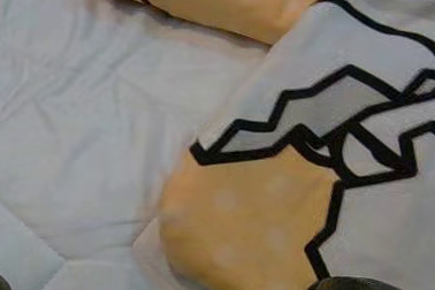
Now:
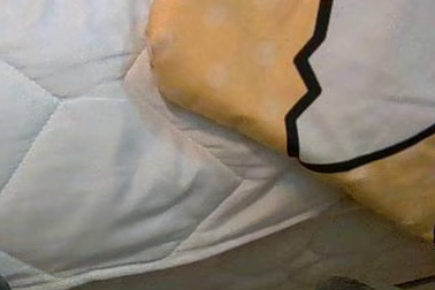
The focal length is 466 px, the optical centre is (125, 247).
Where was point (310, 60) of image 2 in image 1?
[320, 250]
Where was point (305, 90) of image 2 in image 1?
[315, 278]
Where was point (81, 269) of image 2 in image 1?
out of view
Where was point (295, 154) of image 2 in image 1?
out of view
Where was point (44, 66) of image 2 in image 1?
[54, 225]
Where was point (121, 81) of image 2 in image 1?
[129, 247]
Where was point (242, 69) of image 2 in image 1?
[251, 252]
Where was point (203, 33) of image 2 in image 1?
[214, 214]
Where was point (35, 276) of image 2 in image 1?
out of view
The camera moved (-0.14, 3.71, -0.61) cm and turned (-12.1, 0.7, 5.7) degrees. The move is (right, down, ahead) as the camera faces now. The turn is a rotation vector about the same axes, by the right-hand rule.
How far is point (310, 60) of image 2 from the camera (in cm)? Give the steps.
Match in image 1: (320, 250)
Lens distortion: small
With the camera's turn undone = (320, 250) rotated by (12.1, -0.7, -5.7) degrees = (313, 131)
Shift in y = 131 - 60 = 71 px
Pixels from centre = 131 - 247 = -116 px
Depth = (focal length * move down - pixels from centre * move ahead) / shift = (466 * 3.71 - (-116) * (-0.61)) / 71 = (1728.86 - 70.76) / 71 = 1658.1 / 71 = 23.4 cm
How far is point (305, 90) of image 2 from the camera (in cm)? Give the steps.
Match in image 1: (315, 278)
Lens distortion: small
With the camera's turn undone = (315, 278) rotated by (12.1, -0.7, -5.7) degrees = (308, 160)
Shift in y = 160 - 90 = 70 px
Pixels from centre = 160 - 247 = -87 px
Depth = (focal length * move down - pixels from centre * move ahead) / shift = (466 * 3.71 - (-87) * (-0.61)) / 70 = (1728.86 - 53.07) / 70 = 1675.79 / 70 = 23.9 cm
